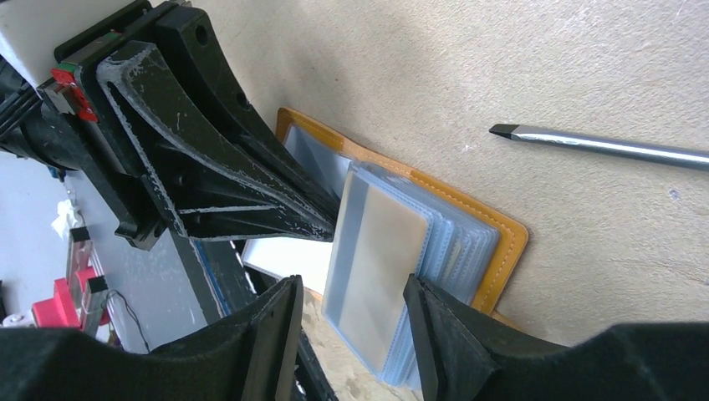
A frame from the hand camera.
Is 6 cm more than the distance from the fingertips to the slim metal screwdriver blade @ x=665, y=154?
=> No.
